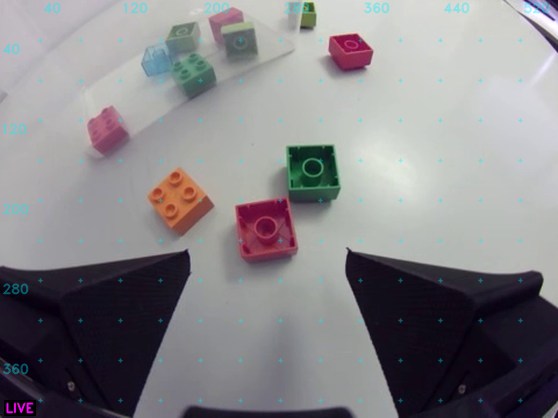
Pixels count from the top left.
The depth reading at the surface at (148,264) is 0.074 m.
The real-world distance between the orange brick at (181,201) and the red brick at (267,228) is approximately 0.057 m.
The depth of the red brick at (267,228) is 0.156 m.
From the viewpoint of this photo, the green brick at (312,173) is 0.173 m away.
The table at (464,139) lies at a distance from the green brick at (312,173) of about 0.152 m.
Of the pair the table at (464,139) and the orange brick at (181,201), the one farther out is the table.
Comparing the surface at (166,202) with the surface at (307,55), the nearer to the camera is the surface at (166,202).
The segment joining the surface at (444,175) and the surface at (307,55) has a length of 0.170 m.
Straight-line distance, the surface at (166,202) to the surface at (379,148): 0.159 m.
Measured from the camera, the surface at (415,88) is 0.211 m away.
